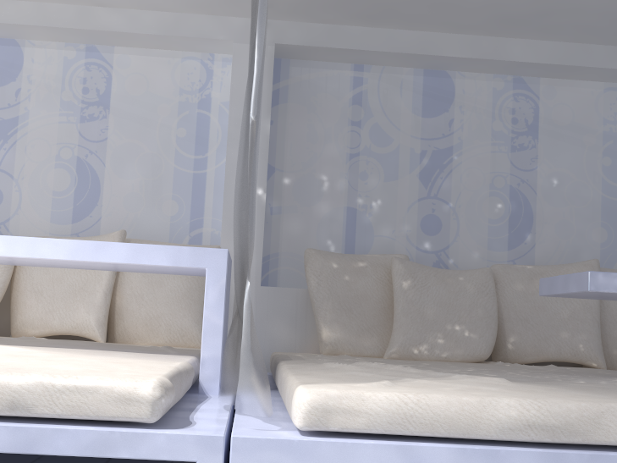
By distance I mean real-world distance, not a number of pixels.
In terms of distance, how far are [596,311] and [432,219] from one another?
2.95ft

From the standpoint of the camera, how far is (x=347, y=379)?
1813mm

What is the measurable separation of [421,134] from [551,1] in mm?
883

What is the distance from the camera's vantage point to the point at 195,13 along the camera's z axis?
3663 mm

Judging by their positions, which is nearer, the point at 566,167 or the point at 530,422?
the point at 530,422

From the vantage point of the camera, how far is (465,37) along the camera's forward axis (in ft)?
12.4

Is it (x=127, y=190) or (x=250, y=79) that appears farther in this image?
(x=127, y=190)

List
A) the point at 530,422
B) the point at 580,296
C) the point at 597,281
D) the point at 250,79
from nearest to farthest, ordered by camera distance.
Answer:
the point at 530,422
the point at 250,79
the point at 597,281
the point at 580,296

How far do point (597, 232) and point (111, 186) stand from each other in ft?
8.18

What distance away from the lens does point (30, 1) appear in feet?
11.9

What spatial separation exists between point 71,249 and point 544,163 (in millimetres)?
2575

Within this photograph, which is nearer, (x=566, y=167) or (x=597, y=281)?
(x=597, y=281)

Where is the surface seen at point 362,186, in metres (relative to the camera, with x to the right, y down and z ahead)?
(0.27, -0.23, 3.84)

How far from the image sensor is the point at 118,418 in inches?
58.3

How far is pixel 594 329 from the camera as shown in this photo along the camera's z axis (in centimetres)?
340

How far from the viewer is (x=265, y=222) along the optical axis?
3778 mm

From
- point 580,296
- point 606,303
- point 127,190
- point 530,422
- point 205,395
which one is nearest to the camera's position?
point 530,422

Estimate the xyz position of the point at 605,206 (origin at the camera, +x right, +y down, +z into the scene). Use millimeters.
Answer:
(1535, -130, 3924)

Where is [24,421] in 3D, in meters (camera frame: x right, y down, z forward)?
(-0.58, 0.39, 1.49)

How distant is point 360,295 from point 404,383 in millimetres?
1726

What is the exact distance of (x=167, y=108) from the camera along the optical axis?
3.81 metres

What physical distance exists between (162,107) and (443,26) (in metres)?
1.44

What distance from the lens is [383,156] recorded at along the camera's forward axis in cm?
387
